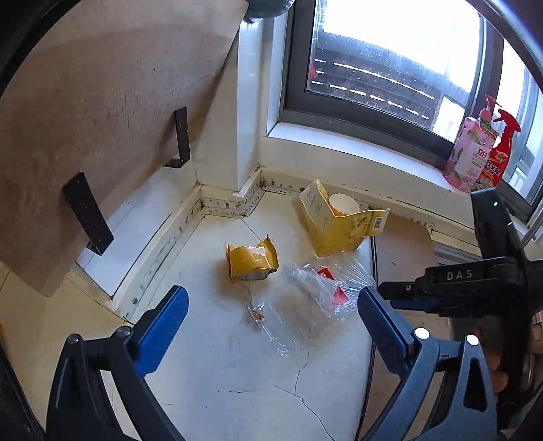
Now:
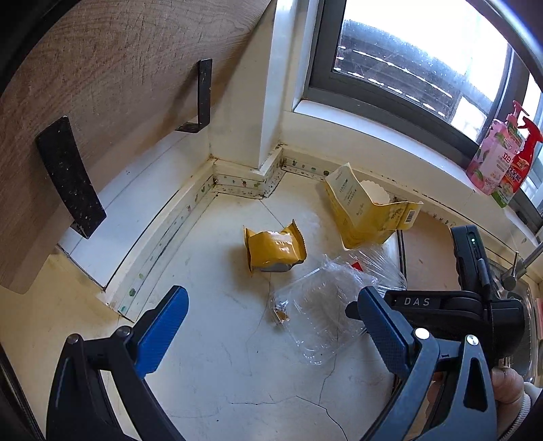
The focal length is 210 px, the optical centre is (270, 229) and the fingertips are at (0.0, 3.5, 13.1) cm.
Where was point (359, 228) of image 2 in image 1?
[327, 238]
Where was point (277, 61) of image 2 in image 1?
[246, 94]
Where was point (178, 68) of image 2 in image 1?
[158, 121]
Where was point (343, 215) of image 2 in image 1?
[313, 227]
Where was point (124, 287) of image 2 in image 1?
[128, 296]
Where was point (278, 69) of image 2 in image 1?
[248, 100]
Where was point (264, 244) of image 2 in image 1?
[241, 257]
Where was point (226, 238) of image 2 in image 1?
[212, 253]
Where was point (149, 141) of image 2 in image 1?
[142, 178]
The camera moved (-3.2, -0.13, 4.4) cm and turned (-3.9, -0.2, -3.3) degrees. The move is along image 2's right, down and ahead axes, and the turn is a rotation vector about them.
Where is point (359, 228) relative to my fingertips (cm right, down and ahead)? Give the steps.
In image 1: (327, 238)
Lens distortion: too large to triangulate
Estimated depth ~ 26.0 cm
Right of the camera ~ 11.9 cm
Down from the camera ~ -0.2 cm
From the fingertips = (right, down, depth) - fingertips = (11.9, -0.2, 26.0) - (0.0, 3.5, 13.1) = (11.9, -3.7, 12.9) cm
Between the fingers? no
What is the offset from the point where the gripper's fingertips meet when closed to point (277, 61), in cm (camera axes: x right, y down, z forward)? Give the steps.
In image 1: (246, 94)
Lens distortion: too large to triangulate
Estimated depth ~ 20.7 cm
Right of the camera ~ 0.9 cm
Down from the camera ~ -21.9 cm
From the fingertips = (right, down, depth) - fingertips = (0.9, -21.9, 20.7) - (0.0, 3.5, 13.1) = (0.9, -25.4, 7.6) cm
Between the fingers? no
